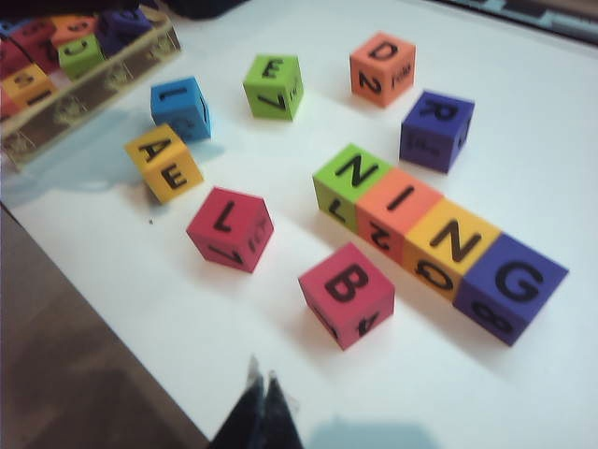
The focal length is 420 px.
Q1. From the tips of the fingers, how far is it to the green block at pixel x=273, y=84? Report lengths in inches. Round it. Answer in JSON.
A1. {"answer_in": 16}

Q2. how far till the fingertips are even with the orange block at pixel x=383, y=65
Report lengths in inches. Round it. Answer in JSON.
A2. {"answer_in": 16}

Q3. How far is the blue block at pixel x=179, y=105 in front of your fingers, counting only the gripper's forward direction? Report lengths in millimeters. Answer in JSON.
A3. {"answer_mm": 387}

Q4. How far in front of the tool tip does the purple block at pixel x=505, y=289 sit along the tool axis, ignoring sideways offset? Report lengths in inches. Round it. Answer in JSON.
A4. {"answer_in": 6}

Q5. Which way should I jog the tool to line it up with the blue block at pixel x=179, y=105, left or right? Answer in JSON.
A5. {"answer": "left"}

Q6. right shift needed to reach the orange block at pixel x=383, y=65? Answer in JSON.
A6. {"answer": true}

